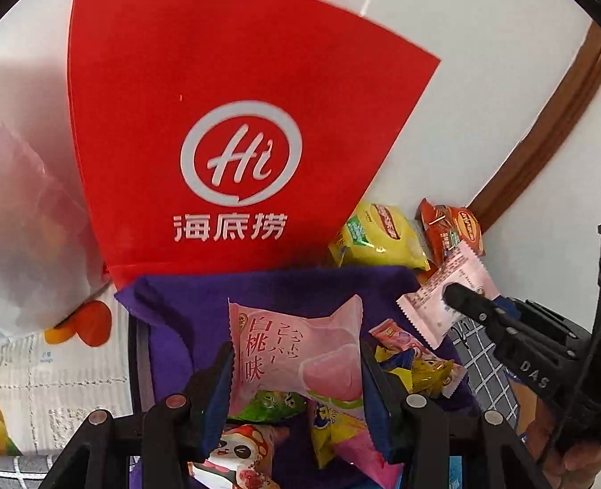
The camera is separated from pixel (107, 415) by 5.5 centimetres.
The pink peach-flavour snack packet at (300, 354) and the purple cloth-lined box at (193, 308) differ in depth, and the closer of them is the pink peach-flavour snack packet.
In this image, pixel (297, 414) is behind the yellow-and-pink packet at (339, 432) by roughly 4.4 centimetres.
In this image, the depth of the panda-print packet at (238, 463) is roughly 11.9 centimetres.
The distance from the camera to the green packet at (268, 404) is 16.5 centimetres.
The estimated depth of pixel (528, 292) from the camera is 45.3 centimetres.
